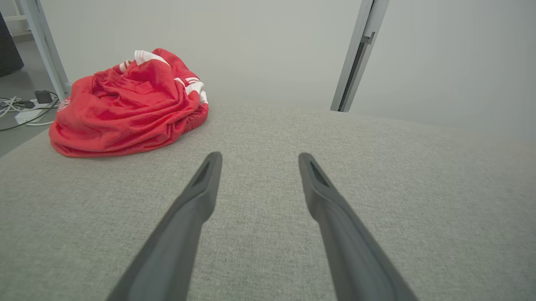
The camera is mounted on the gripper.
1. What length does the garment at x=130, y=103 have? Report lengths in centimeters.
It's 23.7 centimeters long.
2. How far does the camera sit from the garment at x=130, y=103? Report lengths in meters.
The garment at x=130, y=103 sits about 0.257 meters away.
